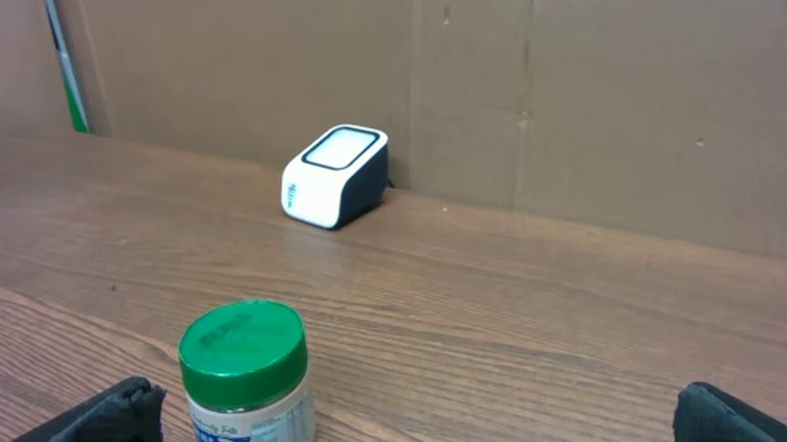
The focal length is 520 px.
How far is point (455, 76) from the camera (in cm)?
62.1
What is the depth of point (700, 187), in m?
0.554
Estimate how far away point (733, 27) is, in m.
0.489
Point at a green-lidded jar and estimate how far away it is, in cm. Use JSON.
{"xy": [243, 354], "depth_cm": 26.4}
